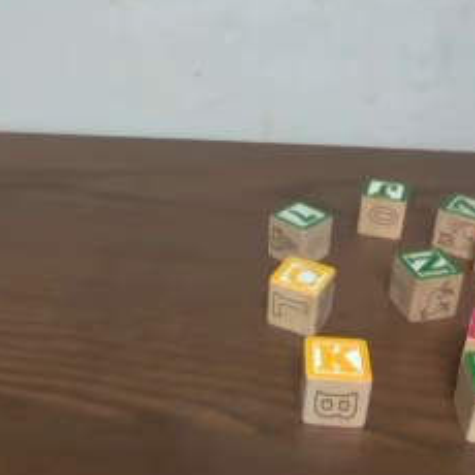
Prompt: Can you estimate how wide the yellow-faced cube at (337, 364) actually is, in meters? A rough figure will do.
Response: approx. 0.03 meters

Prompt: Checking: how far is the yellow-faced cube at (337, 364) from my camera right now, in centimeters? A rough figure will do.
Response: approx. 31 centimeters

